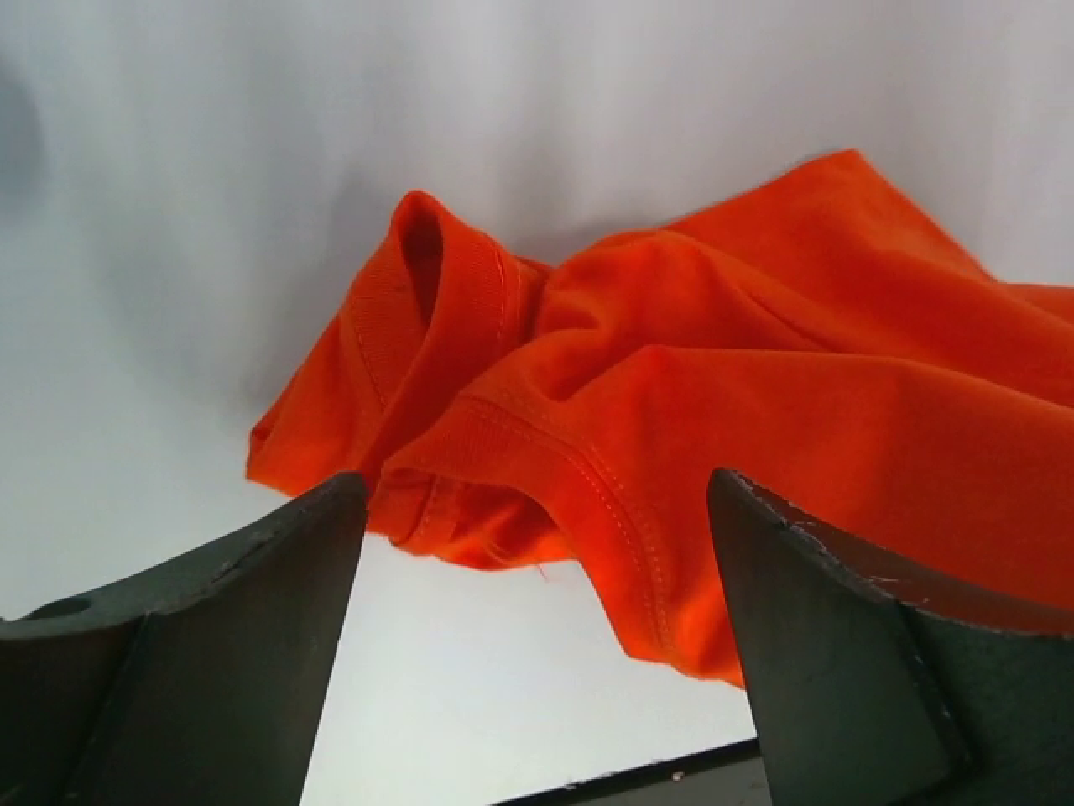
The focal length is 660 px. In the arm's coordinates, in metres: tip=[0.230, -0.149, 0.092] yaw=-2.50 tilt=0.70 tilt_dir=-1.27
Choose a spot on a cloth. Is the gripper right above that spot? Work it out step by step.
Cloth: pixel (799, 336)
Spot straight below the gripper: (519, 466)
Offset right in the picture ≈ 0.096 m
Offset up in the picture ≈ 0.026 m
Picture right, in the arm's axes = (cos(yaw), sin(yaw)) = (cos(-2.50), sin(-2.50)) = (-0.801, -0.598)
Picture up, in the arm's axes = (-sin(yaw), cos(yaw)) = (0.598, -0.801)
Move = offset right · picture right + offset up · picture up = 0.096 · (-0.801, -0.598) + 0.026 · (0.598, -0.801) = (-0.061, -0.078) m
New position = tip + move = (0.230, -0.149) + (-0.061, -0.078) = (0.169, -0.227) m
Distance to move = √((-0.061)² + (-0.078)²) = 0.099 m
Lined up (within 0.02 m)? 0.099 ≥ 0.02, so no
